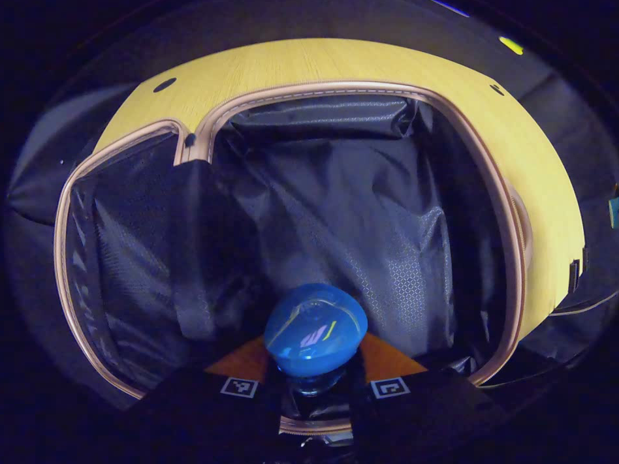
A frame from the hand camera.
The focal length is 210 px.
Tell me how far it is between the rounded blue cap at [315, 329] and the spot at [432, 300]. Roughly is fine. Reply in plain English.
Roughly 0.13m in a straight line.

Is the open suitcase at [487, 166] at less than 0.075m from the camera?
Nope

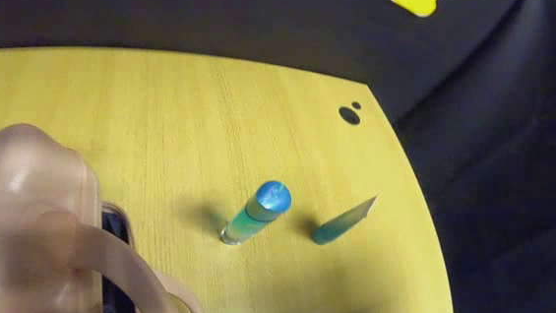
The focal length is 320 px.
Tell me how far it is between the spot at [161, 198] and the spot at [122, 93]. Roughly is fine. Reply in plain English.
Roughly 0.23m in a straight line.

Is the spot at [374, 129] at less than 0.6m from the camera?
Nope

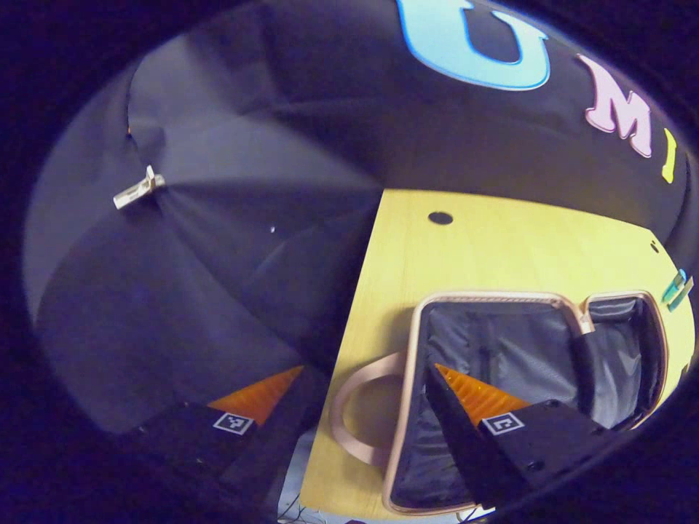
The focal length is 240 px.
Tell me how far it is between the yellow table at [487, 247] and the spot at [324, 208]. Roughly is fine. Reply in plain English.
Roughly 0.37m in a straight line.

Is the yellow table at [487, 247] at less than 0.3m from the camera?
Nope

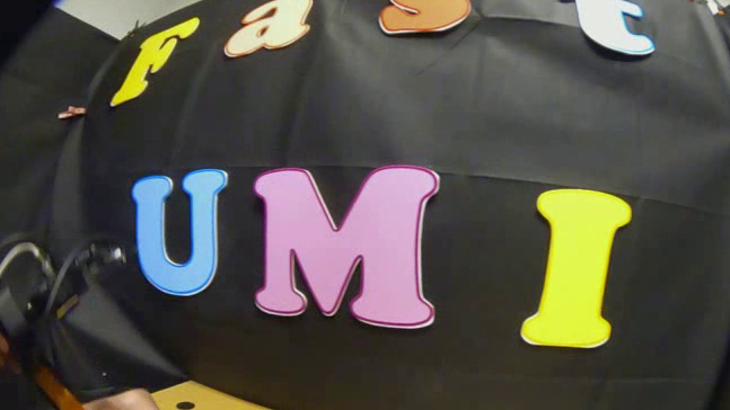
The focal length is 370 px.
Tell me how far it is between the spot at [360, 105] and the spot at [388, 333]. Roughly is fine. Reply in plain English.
Roughly 0.50m in a straight line.

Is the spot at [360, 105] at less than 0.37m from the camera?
Nope

